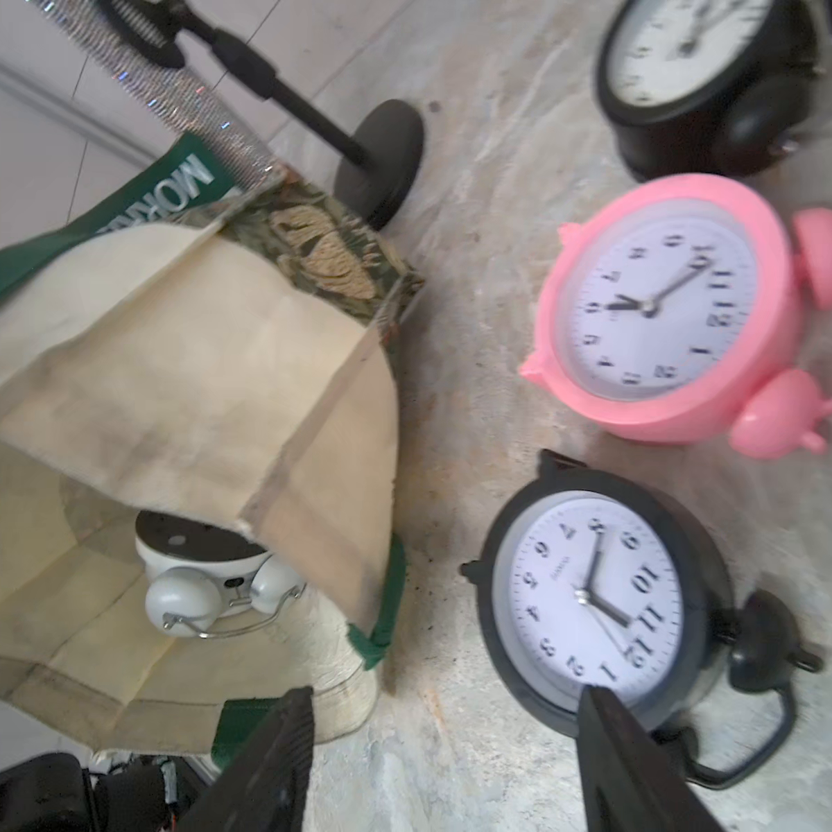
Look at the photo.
Would going 5.1 inches forward leave the gripper's fingertips short of the black clock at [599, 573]? (Y/N) N
Looking at the picture, are the fingertips to the right or to the left of the black clock? left
